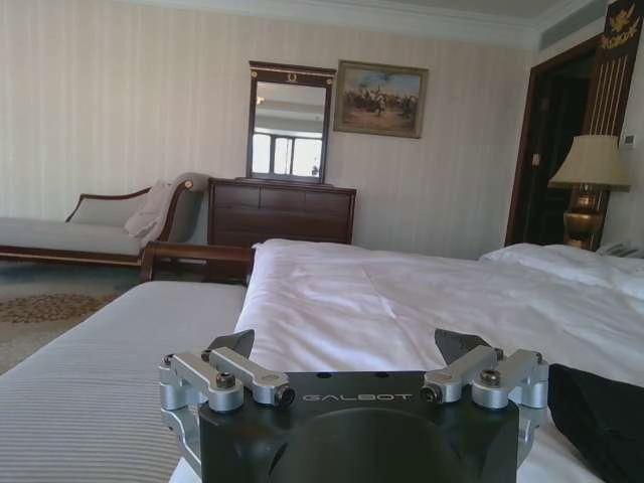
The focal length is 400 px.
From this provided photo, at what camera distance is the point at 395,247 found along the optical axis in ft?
12.265

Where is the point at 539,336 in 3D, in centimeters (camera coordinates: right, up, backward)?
(41.7, -17.3, -76.4)

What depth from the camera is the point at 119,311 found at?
119.6 centimetres

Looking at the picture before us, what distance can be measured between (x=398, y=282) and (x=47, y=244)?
9.178 feet

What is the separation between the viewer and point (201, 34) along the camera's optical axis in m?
3.340

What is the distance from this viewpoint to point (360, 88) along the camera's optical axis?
3.487 metres

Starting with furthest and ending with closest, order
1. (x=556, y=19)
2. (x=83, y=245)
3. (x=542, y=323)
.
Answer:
1. (x=556, y=19)
2. (x=83, y=245)
3. (x=542, y=323)

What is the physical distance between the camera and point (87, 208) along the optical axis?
132.18 inches

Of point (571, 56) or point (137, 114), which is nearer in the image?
point (571, 56)

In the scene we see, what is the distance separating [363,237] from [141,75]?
239.3cm

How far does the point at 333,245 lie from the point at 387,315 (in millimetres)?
837

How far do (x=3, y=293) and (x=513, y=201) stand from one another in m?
4.072

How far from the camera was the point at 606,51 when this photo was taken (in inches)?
104.46

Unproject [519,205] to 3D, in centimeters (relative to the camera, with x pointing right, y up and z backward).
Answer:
(180.0, 38.2, -364.7)

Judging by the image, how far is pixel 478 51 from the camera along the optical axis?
353.4cm

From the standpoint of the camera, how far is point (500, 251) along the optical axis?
75.82 inches

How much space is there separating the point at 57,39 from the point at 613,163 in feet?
13.782

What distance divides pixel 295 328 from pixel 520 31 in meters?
3.947

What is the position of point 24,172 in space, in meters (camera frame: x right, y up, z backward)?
(-2.598, 0.646, -3.398)

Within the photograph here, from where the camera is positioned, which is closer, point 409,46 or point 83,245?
point 83,245

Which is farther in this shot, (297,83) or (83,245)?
(297,83)

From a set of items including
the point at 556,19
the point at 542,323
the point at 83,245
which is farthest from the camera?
the point at 556,19

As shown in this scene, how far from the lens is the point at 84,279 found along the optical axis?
2.979m
